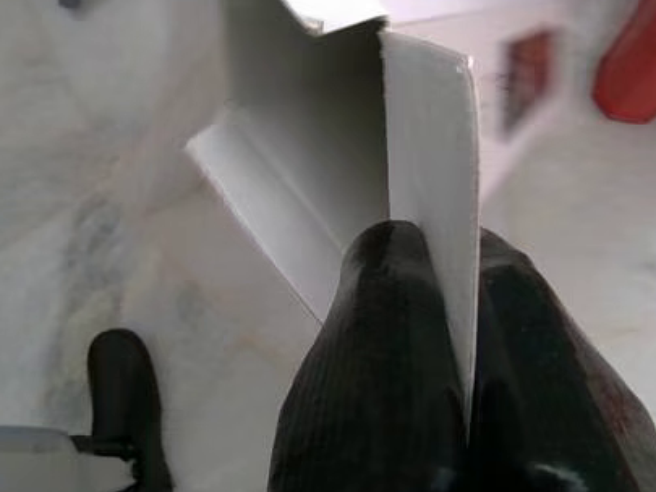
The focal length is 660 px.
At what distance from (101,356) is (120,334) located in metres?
0.03

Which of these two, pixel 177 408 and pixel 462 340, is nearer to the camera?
pixel 462 340

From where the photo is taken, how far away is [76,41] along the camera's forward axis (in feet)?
2.66

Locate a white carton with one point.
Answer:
(360, 7)

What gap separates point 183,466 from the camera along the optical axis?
702mm

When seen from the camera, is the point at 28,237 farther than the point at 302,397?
Yes

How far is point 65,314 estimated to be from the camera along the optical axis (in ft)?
2.45

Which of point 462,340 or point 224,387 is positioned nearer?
point 462,340

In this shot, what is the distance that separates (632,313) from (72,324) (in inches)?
23.54

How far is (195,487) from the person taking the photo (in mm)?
697

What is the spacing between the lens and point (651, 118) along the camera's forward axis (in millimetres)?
662

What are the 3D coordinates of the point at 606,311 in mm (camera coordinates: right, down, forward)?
(276, 65, 659)

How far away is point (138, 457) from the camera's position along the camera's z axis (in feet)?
2.19

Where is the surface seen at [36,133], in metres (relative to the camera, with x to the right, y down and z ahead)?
(-0.364, -0.140, 0.800)

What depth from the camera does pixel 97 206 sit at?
76.2 cm

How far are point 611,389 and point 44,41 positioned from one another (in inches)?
35.23

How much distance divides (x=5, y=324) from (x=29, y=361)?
5.5cm

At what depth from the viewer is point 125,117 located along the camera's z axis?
778 mm
